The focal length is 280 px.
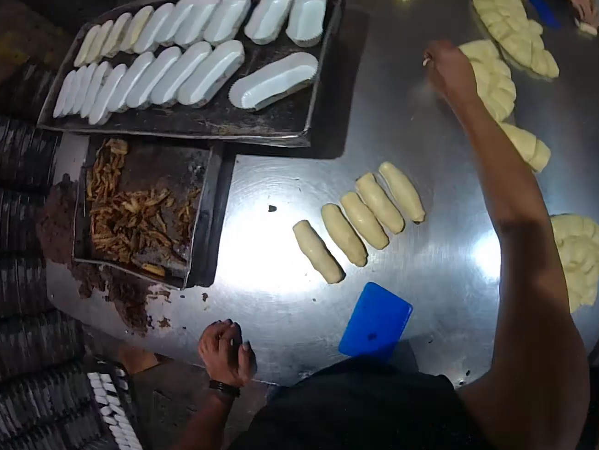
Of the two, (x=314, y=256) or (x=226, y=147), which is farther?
(x=226, y=147)

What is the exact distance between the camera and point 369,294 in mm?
447

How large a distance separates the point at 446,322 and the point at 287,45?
57.5cm

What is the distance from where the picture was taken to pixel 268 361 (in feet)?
1.54

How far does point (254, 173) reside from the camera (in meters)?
0.50

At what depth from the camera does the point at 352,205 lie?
45.9cm

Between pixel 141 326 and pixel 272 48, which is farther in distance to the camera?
pixel 141 326

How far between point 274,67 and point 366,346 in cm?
49.8

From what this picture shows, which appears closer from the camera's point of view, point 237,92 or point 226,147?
point 237,92

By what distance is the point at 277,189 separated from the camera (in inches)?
19.39

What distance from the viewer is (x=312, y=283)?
46.3 cm

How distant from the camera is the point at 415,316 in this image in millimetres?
430

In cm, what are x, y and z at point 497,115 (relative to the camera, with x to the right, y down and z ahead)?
(36.1, -20.4, 39.7)

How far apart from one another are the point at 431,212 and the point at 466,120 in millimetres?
174

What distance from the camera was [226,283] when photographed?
1.621ft

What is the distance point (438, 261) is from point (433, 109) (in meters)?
0.28

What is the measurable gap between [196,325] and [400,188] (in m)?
0.44

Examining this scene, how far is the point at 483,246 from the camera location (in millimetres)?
417

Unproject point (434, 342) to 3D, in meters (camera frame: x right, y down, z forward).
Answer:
(0.232, 0.202, 0.417)

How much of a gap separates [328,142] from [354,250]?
0.19 m

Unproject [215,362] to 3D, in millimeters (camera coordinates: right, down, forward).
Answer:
(-149, 239, 440)
